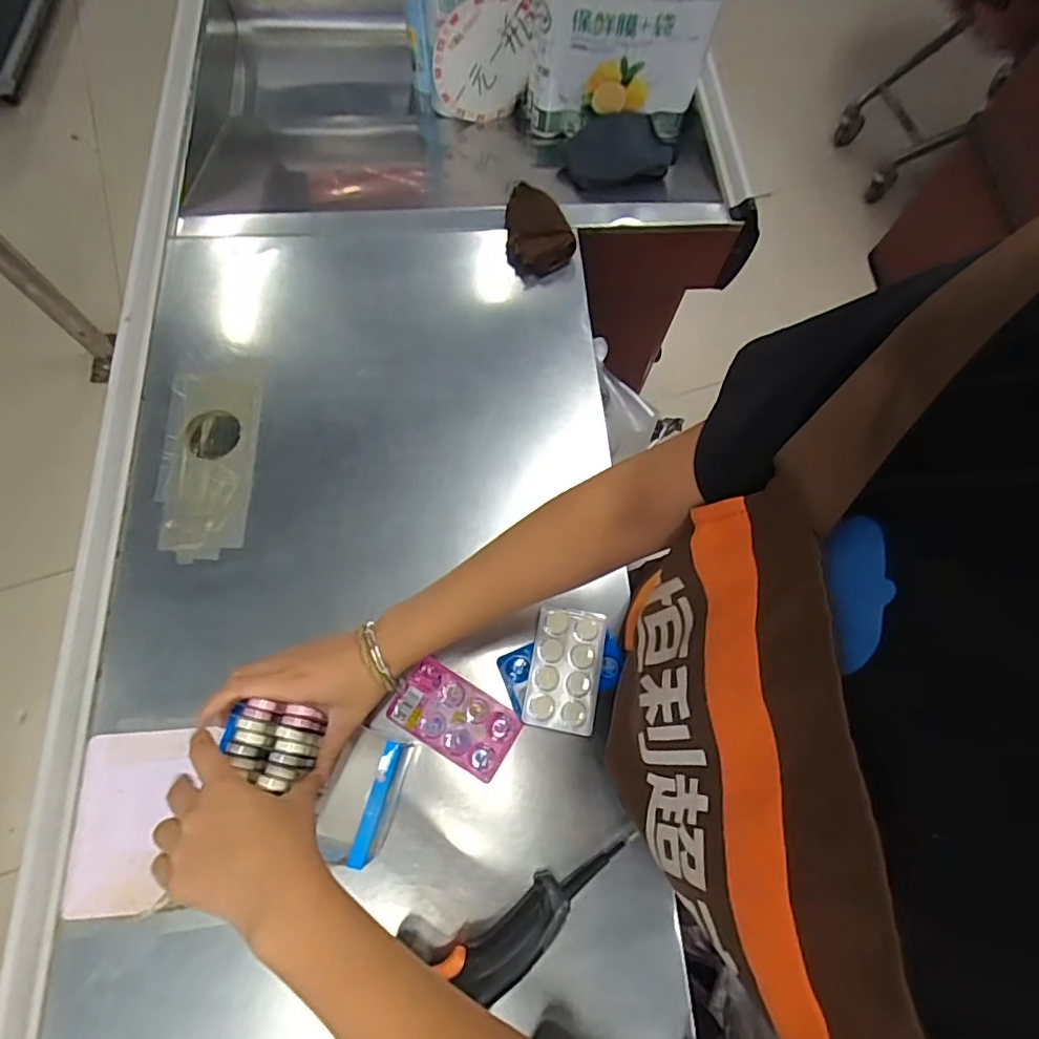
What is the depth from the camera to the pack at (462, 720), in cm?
52.8
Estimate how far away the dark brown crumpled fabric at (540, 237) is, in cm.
71.1
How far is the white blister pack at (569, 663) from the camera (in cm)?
54.3
